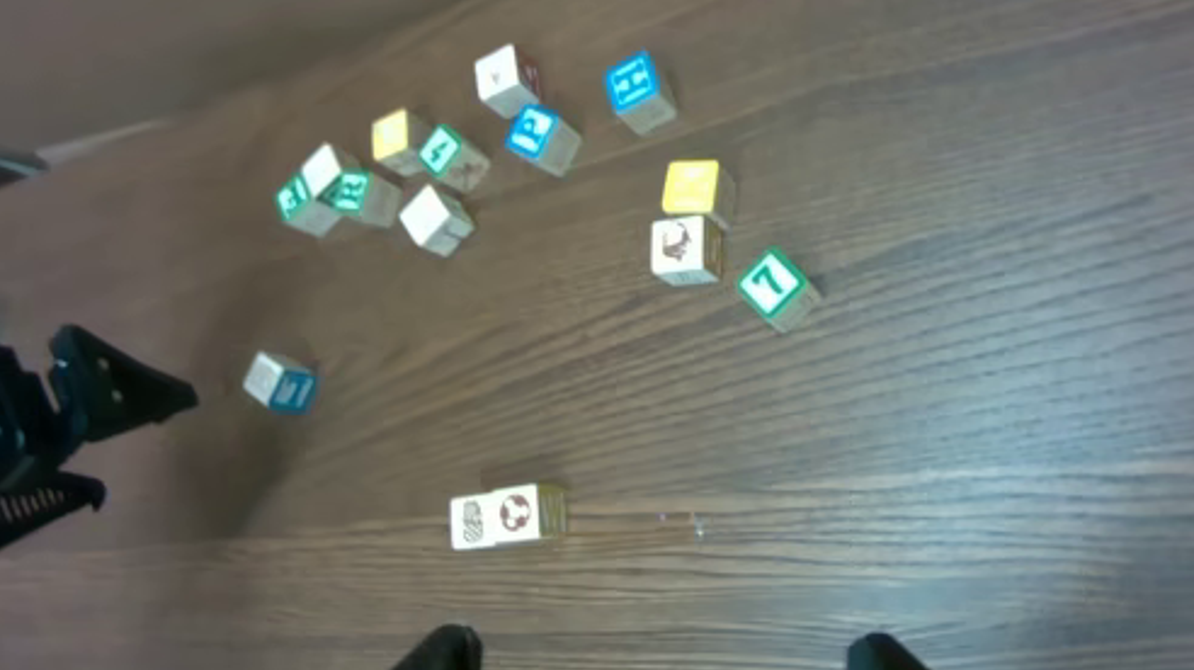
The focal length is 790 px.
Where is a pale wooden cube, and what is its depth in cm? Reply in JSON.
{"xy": [508, 74], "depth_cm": 50.1}
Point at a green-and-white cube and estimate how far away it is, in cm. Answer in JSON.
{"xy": [455, 159], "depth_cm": 51.0}
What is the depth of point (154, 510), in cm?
62.0
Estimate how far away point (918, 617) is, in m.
0.38
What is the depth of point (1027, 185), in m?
0.39
